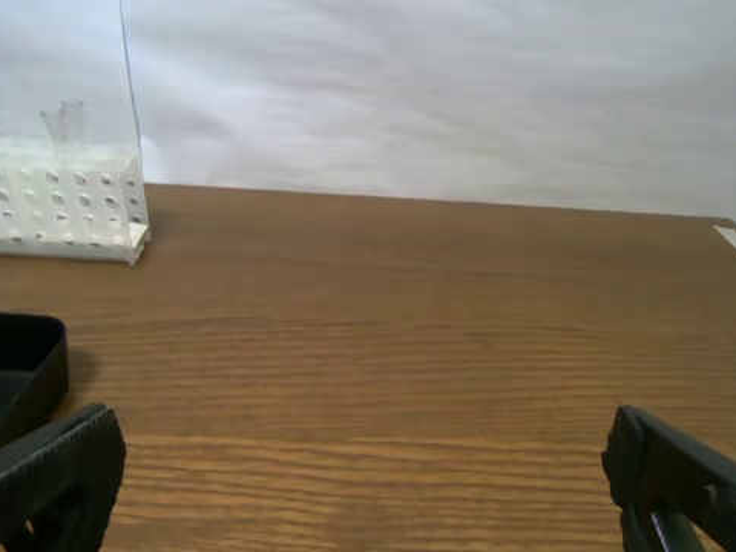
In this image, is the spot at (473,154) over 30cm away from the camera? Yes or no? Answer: Yes.
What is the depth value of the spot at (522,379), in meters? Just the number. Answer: 0.379
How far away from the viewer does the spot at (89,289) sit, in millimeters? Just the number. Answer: 418
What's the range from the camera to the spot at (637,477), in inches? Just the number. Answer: 3.5
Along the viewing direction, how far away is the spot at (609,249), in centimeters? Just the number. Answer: 58.4
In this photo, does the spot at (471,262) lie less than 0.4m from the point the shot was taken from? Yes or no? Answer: No.
